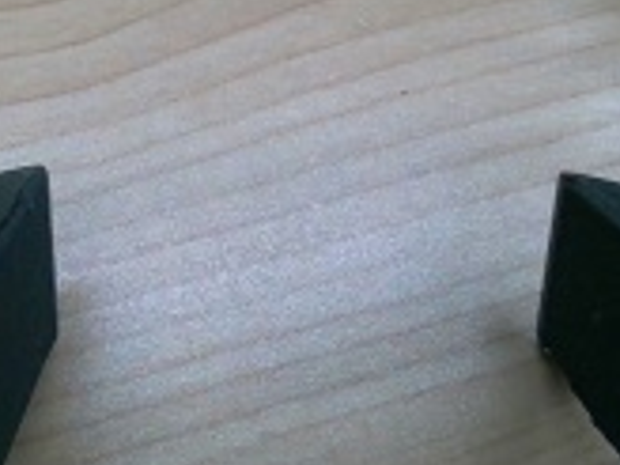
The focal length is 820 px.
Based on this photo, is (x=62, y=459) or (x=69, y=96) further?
(x=69, y=96)

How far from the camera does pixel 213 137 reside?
0.124 meters

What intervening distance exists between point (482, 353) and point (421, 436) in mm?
14

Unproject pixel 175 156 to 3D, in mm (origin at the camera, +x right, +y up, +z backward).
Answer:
(-20, 11, -121)

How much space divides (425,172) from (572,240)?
0.125 ft

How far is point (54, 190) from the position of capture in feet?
0.383

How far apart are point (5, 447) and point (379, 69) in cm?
8.3

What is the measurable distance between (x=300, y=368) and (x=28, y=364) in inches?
1.51

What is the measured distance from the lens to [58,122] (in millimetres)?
121

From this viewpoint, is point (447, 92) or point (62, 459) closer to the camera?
point (62, 459)

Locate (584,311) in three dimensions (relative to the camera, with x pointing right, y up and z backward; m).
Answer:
(0.028, -0.008, -0.089)

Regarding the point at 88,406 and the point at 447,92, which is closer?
the point at 88,406

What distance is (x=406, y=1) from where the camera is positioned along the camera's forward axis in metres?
0.139

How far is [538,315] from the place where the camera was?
117mm

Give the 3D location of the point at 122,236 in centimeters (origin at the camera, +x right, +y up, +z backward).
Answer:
(-2.7, 0.0, -11.5)

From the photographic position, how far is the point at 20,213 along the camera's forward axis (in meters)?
0.082

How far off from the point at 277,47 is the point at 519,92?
0.039 m

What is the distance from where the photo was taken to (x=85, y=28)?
12.9 centimetres

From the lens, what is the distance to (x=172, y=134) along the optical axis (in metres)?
0.123

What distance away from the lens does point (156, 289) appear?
11.2cm

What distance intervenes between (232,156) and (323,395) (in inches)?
1.48
